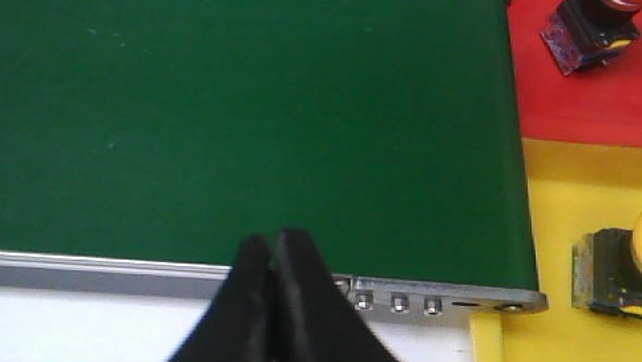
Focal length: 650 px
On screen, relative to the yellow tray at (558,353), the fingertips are higher.
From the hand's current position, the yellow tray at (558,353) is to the right.
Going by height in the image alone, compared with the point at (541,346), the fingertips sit higher.
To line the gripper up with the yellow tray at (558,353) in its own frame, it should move 13.4 centimeters to the right and 15.2 centimeters down.
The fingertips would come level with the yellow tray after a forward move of 15.9 centimeters.
